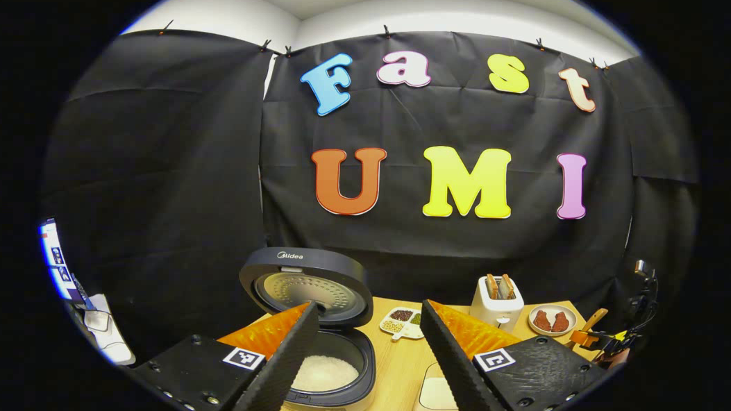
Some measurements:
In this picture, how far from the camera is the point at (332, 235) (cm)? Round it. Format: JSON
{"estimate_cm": 93}
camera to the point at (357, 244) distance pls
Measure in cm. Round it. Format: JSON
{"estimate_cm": 89}
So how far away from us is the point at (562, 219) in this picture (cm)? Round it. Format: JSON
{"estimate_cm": 61}
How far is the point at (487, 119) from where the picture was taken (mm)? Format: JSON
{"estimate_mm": 712}
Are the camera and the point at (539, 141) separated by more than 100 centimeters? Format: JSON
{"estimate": false}
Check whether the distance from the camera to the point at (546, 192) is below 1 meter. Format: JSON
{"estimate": true}
